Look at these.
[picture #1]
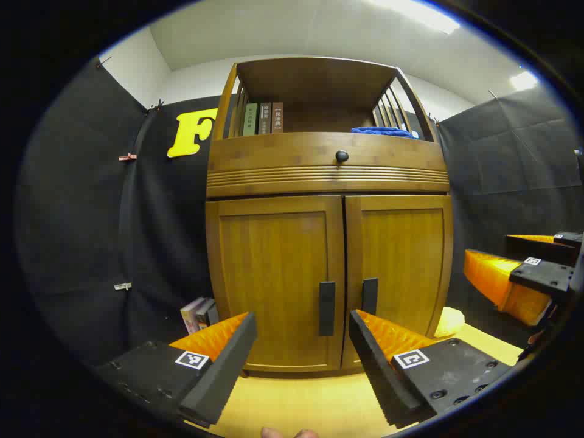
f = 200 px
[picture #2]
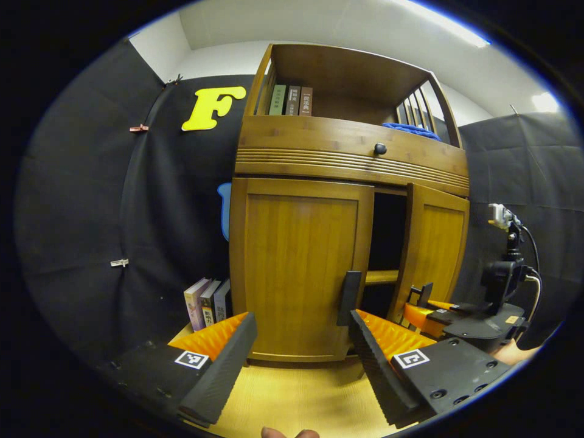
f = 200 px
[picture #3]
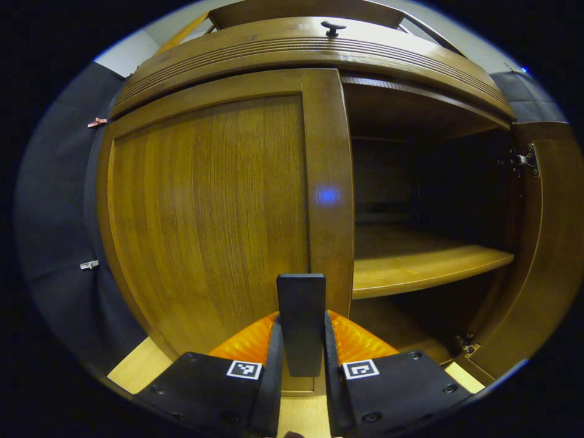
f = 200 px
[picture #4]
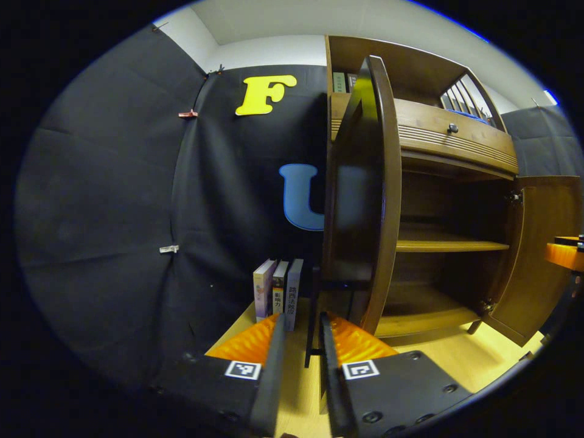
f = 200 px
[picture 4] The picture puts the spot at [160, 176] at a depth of sixty-six centimetres.
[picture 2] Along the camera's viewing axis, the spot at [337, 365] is forty-three centimetres out.
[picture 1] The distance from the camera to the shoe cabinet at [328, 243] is thirty-eight centimetres.
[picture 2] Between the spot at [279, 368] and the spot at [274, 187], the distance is fifty-seven centimetres.
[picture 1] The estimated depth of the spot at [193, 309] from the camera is fifty-two centimetres.
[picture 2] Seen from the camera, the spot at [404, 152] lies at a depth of thirty-five centimetres.
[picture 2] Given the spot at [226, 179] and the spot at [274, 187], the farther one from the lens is the spot at [226, 179].
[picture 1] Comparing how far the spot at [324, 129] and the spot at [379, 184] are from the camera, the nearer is the spot at [379, 184].
